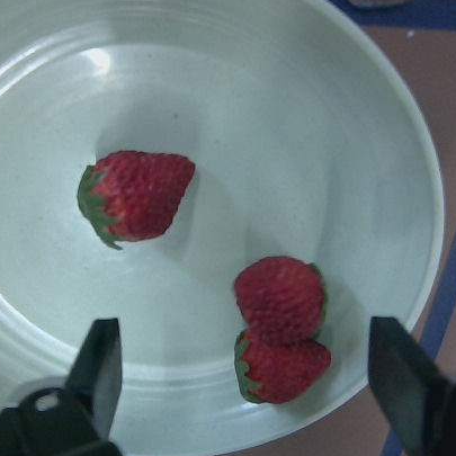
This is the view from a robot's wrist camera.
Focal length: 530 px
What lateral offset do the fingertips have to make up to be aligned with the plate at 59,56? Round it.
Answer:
6 cm left.
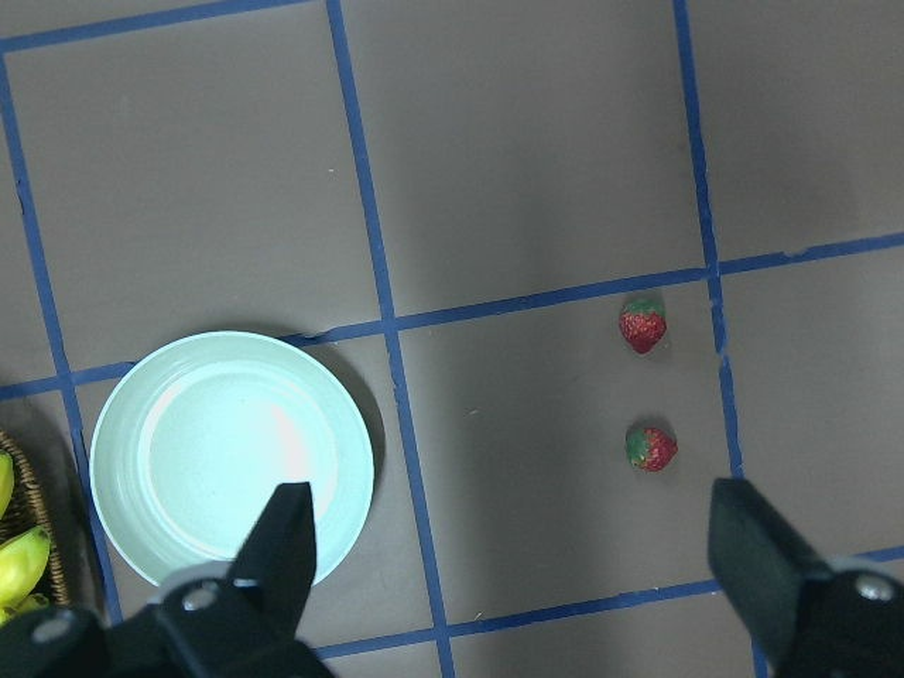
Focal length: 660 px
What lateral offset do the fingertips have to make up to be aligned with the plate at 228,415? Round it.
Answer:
18 cm left.
